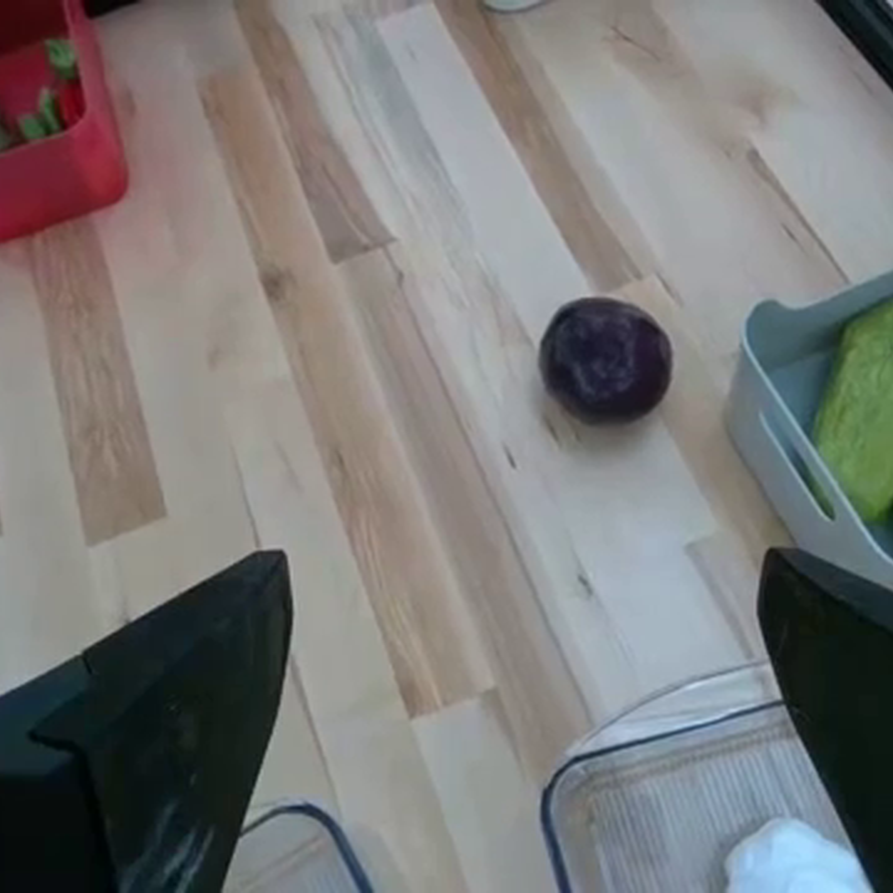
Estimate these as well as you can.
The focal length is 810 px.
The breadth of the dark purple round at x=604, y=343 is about 6.3 centimeters.
